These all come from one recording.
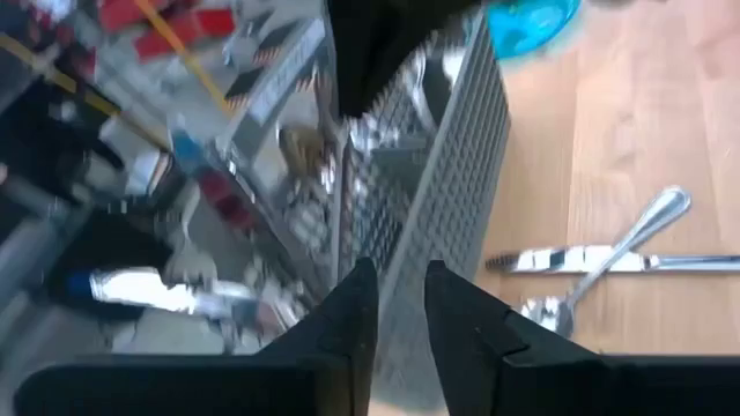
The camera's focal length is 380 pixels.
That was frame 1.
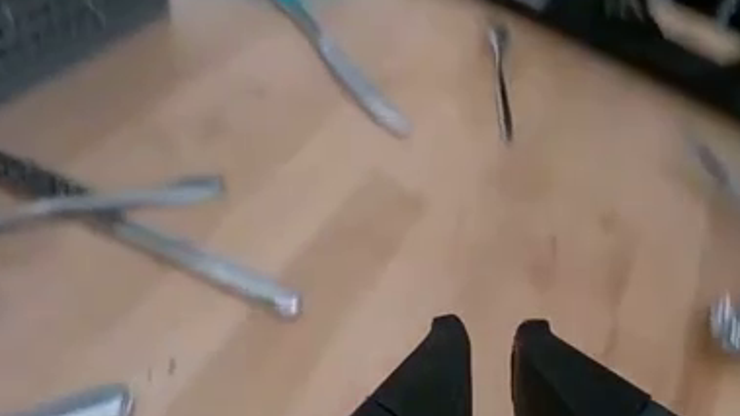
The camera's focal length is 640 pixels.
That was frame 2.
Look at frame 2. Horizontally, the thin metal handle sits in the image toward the left.
